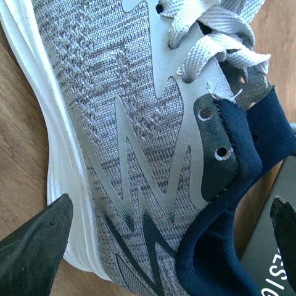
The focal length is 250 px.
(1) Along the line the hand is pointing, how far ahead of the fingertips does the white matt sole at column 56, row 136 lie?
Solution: About 4.0 cm.
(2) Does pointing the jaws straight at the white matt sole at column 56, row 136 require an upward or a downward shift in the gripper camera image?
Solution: Up from the camera's view.
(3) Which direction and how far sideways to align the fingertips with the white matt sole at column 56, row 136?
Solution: Approximately 5.8 cm left.
